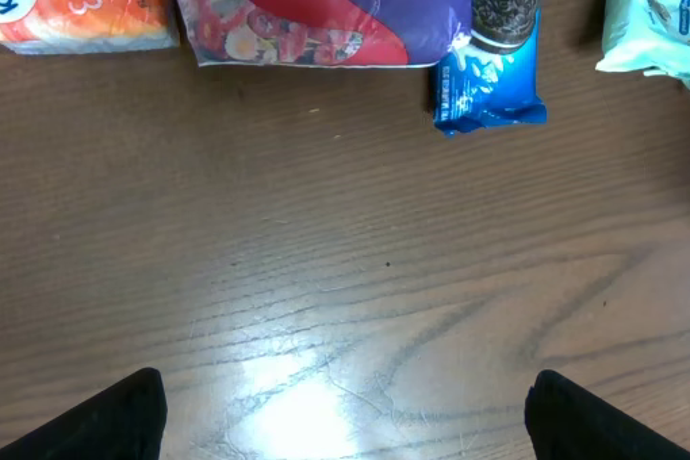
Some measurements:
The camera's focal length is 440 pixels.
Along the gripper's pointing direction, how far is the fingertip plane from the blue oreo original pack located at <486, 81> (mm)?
159

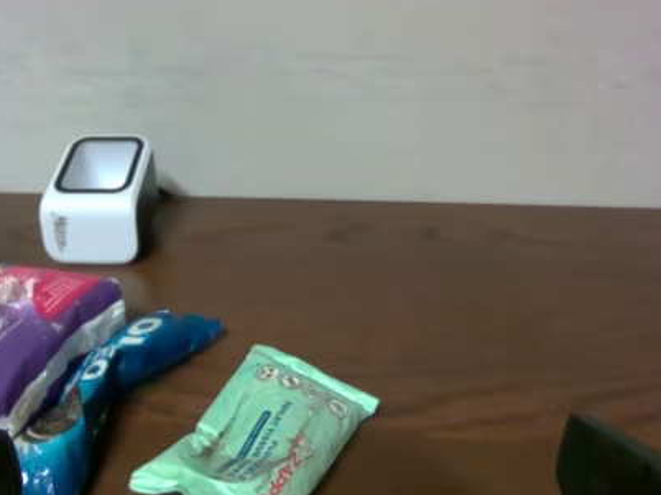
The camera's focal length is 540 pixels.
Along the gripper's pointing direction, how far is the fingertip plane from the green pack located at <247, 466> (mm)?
124

